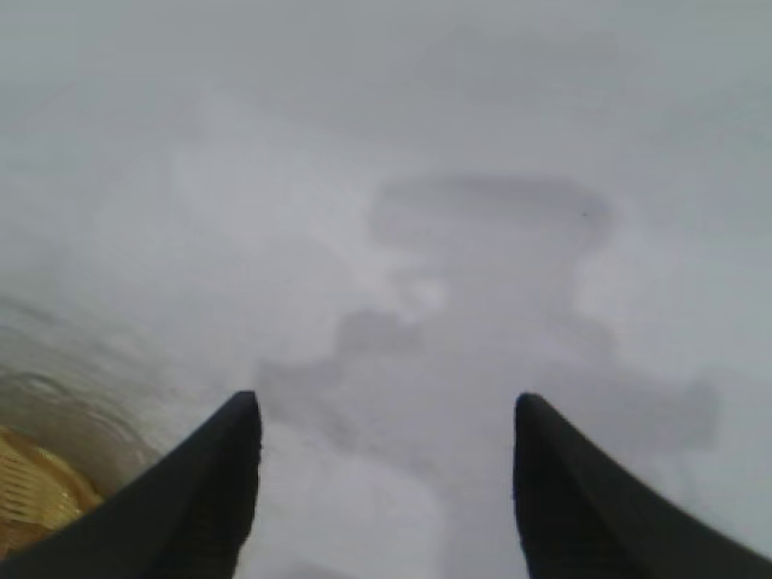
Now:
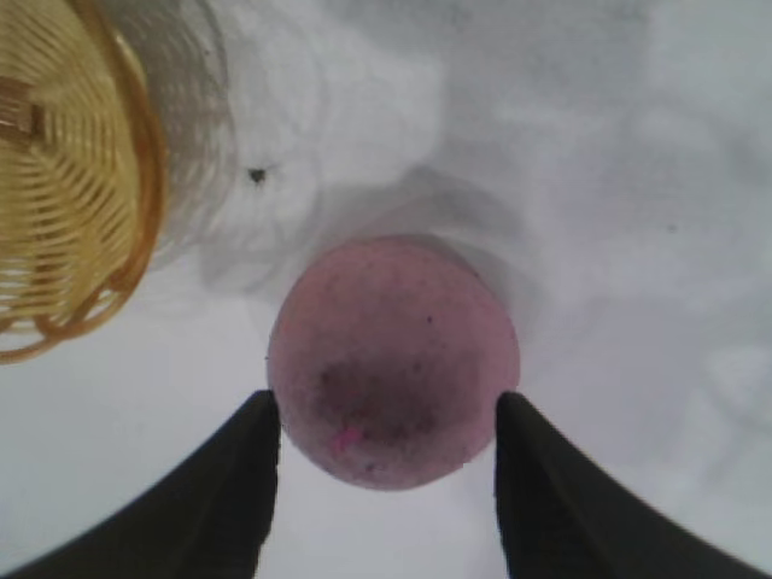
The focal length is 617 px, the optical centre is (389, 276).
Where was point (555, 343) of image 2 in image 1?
out of view
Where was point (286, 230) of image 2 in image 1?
out of view
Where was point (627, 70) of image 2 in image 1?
[431, 495]
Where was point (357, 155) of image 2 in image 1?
[269, 557]
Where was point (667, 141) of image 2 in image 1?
[464, 539]
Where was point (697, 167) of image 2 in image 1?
[487, 555]
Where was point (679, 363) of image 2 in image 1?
out of view
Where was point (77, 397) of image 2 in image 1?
out of view
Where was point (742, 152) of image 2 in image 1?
[511, 544]
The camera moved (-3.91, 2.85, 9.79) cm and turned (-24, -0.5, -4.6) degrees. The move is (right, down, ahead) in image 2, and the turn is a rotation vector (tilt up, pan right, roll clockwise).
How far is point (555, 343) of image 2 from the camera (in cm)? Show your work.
Match in image 1: out of view, so can't triangulate
Depth by eye: about 16.7 cm
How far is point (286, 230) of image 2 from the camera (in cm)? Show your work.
Match in image 1: out of view, so can't triangulate
Depth by eye: about 17.0 cm
